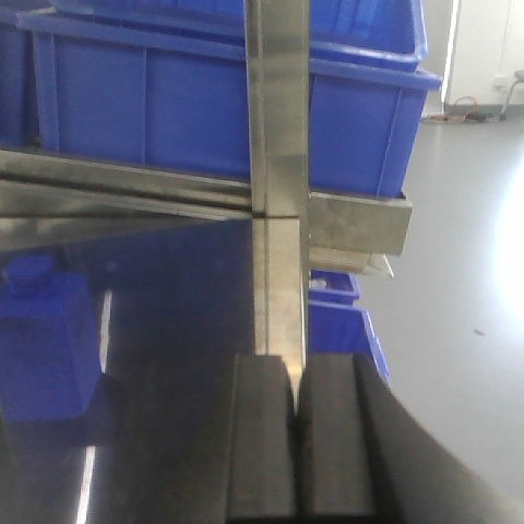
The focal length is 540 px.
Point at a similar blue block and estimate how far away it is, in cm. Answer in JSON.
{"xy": [38, 324], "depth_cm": 28.2}
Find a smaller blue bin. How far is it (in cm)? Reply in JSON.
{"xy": [338, 328], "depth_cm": 113.5}
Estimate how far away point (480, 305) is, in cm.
187.9
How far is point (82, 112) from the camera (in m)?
0.62
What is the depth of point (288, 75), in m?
0.53
